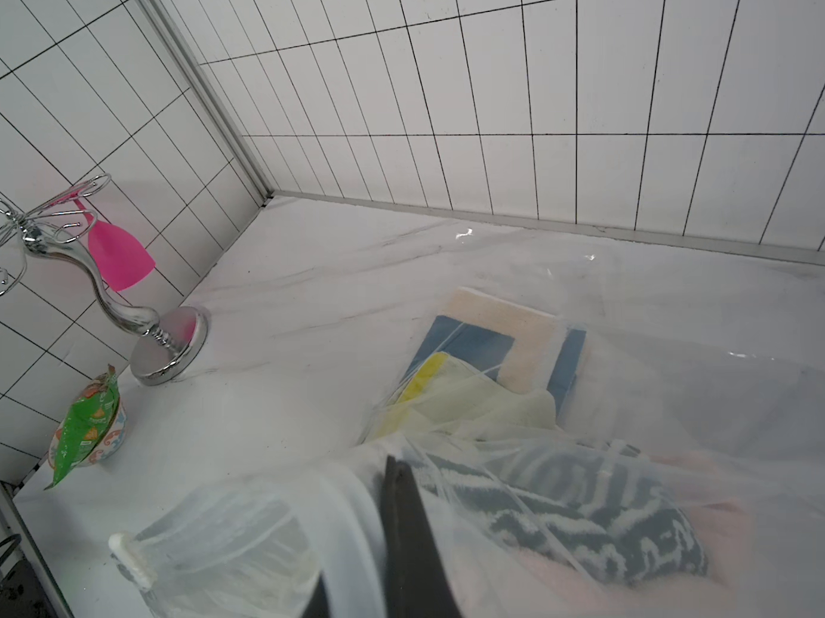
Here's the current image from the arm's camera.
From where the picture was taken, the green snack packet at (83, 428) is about 54.8 centimeters away.
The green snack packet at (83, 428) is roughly 5.8 centimeters across.
